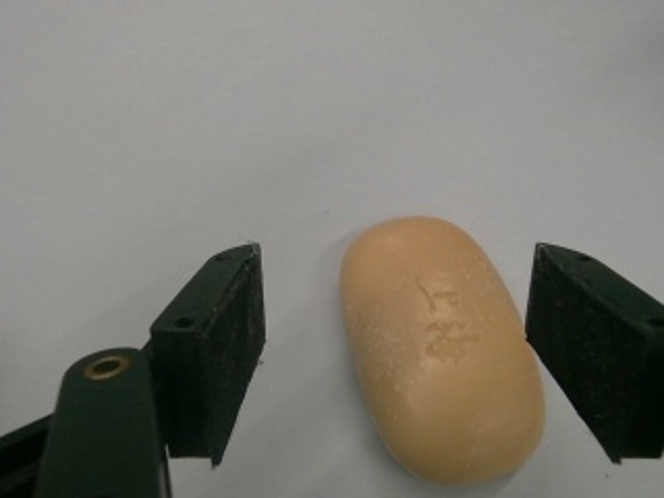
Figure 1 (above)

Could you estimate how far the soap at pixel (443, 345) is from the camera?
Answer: 0.137 metres
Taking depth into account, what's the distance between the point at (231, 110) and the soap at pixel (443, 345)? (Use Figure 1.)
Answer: 0.156 metres
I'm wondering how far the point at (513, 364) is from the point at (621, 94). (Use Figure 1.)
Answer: 0.183 metres
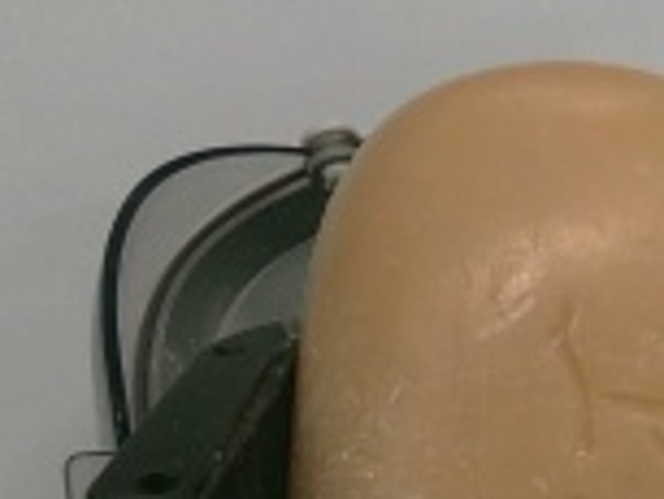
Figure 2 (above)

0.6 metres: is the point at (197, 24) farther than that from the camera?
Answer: No
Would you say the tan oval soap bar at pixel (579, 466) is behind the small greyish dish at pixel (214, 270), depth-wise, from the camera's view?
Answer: No
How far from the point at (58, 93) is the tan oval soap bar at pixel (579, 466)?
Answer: 0.184 metres
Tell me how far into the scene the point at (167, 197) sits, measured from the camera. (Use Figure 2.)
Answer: 0.141 metres
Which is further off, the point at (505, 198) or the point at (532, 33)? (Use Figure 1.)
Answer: The point at (532, 33)
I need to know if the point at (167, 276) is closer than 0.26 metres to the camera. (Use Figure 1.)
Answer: Yes
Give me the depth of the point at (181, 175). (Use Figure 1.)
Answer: 0.204 metres
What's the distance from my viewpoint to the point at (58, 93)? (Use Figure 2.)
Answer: 0.230 metres
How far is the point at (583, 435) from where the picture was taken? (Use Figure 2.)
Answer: 0.075 metres
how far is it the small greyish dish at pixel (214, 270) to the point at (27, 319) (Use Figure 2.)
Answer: 0.056 metres
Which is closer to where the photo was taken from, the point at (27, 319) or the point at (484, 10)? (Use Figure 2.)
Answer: The point at (27, 319)
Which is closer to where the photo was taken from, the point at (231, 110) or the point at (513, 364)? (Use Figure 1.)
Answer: The point at (513, 364)
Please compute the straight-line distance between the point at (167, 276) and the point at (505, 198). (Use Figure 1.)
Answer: 0.146 metres
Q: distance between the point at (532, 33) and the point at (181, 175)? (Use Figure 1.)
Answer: 0.216 metres
